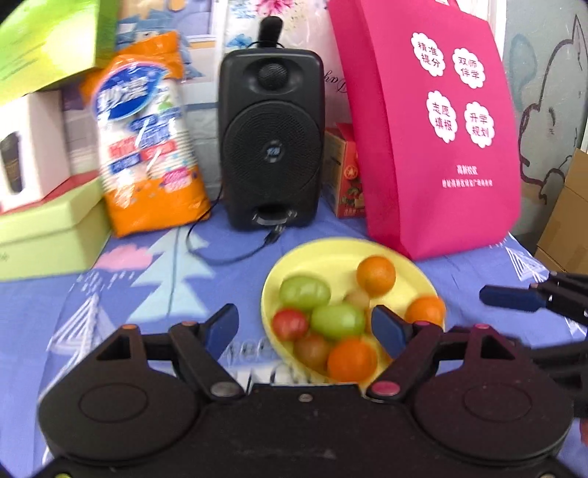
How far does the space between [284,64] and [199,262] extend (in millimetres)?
251

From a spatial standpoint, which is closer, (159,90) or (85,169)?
(159,90)

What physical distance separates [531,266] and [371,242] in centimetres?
29.8

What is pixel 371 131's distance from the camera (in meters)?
0.30

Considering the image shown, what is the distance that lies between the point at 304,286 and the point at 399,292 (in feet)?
0.38

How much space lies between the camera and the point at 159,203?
324 mm

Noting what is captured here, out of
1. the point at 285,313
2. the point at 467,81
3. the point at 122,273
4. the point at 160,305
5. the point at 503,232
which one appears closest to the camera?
the point at 285,313

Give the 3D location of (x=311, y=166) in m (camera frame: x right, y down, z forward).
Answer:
(0.009, -0.093, 0.329)

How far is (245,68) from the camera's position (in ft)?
0.83

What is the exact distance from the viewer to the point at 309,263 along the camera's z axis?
31.3 cm

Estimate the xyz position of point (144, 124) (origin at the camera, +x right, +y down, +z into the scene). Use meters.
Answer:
(-0.204, -0.151, 0.285)

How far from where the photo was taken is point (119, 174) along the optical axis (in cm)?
28.9

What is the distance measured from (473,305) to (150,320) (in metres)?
0.36

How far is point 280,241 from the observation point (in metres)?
0.35

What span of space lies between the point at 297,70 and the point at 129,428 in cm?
32.9

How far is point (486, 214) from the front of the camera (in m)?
0.36

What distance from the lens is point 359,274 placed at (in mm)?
281

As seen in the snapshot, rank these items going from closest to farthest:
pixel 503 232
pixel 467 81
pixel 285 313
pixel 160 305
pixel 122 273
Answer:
pixel 285 313, pixel 160 305, pixel 122 273, pixel 467 81, pixel 503 232

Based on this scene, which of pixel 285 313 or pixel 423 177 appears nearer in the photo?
pixel 285 313

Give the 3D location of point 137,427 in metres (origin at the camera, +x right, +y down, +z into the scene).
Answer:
(-0.036, 0.040, 0.041)

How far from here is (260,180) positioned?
322 millimetres

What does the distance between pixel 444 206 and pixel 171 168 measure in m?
0.36
